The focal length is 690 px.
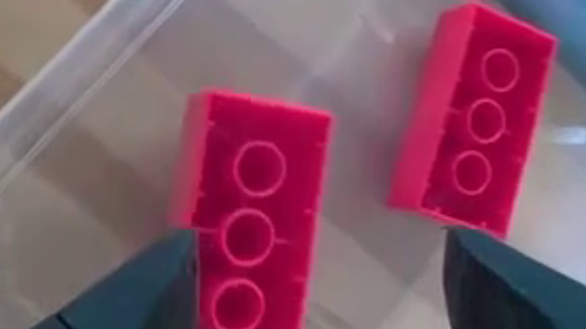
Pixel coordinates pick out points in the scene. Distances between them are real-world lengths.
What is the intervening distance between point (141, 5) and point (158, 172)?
0.05m

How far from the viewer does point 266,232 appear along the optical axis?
0.16m

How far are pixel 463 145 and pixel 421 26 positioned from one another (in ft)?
0.15

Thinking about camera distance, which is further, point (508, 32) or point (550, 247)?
point (550, 247)

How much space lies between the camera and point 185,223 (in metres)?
0.16

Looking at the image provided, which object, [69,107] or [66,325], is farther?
[69,107]

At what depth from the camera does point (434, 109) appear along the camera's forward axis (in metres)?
0.21

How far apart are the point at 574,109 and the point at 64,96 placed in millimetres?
174

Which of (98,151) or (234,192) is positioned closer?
(234,192)

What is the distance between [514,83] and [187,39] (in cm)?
10.0

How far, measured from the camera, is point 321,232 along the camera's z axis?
0.22 metres

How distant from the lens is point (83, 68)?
193 millimetres

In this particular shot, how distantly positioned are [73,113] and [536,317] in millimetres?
149

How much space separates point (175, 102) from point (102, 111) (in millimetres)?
21

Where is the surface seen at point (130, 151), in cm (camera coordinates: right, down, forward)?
(-4.8, -0.4, 19.8)

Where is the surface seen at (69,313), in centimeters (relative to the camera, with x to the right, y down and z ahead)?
(-2.4, 1.6, 7.4)

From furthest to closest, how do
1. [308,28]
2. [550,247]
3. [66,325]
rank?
[550,247] > [308,28] > [66,325]

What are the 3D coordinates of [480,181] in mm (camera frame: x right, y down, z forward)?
(55, 5, 207)

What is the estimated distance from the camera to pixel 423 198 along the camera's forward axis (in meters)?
0.20

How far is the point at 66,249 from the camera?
19.3cm

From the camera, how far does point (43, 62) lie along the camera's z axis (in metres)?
0.19

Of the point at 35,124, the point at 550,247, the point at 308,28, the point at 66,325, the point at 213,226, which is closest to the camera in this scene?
the point at 66,325

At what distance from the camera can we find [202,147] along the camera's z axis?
0.16 meters
